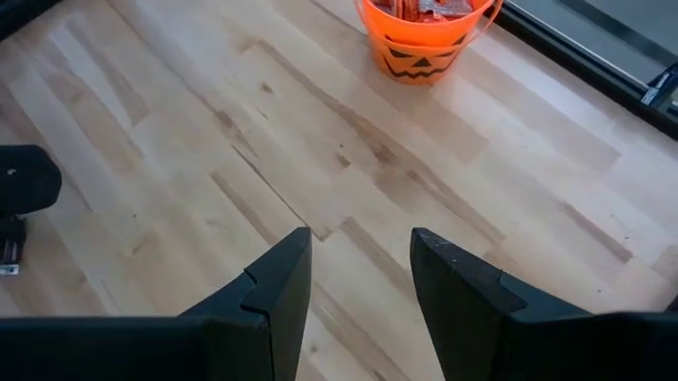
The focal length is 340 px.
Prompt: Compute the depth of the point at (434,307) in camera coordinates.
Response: 89mm

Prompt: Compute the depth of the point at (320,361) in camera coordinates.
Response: 341mm

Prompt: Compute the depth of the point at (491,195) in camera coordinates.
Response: 377mm

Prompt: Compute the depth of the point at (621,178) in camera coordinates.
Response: 369mm

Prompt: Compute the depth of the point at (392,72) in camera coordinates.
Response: 420mm

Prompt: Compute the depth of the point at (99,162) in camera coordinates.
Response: 437mm

